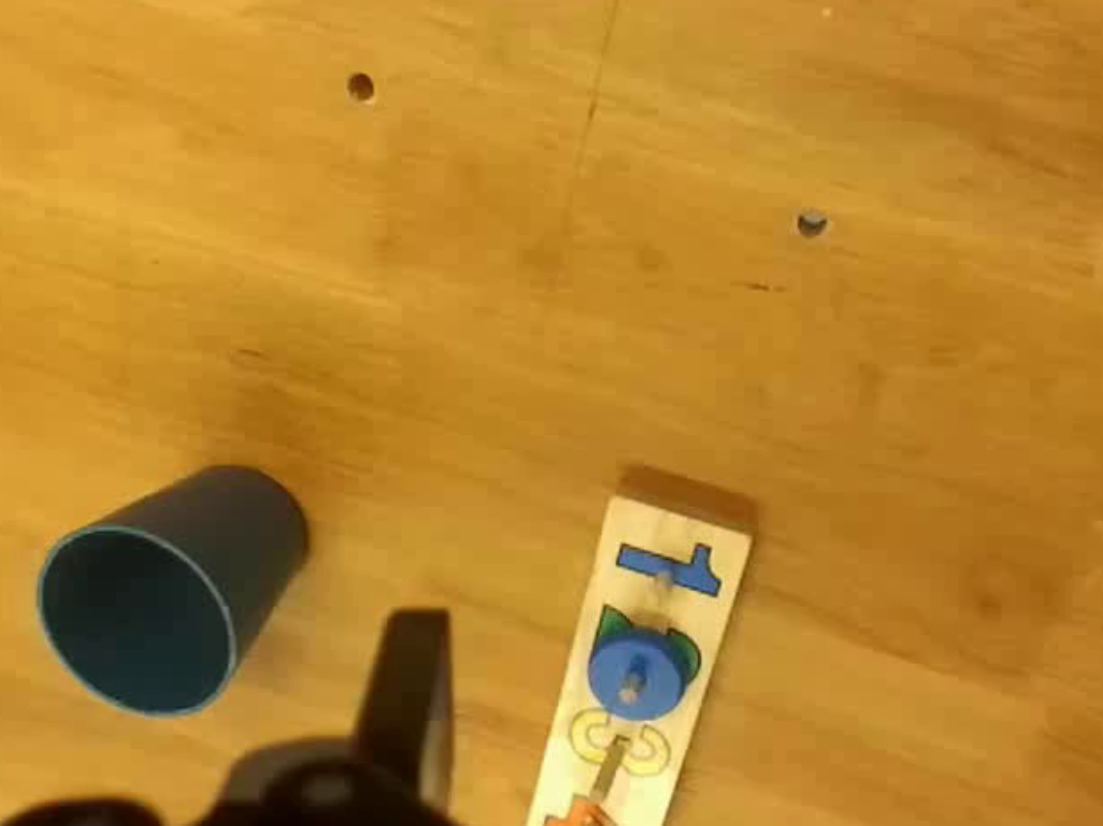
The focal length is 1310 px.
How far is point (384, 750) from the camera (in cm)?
12.4
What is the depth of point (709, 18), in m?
0.405
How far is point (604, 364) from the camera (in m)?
0.462
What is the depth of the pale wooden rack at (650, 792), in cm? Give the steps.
True size ≈ 5.3 cm
Opposite edges: (567, 670), (699, 706)
Size in pixels = sqrt((699 - 567)^2 + (706 - 670)^2) = 137 px
Depth = focal length * true size / size in pixels = 1310 * 5.3 / 137 = 50.7 cm
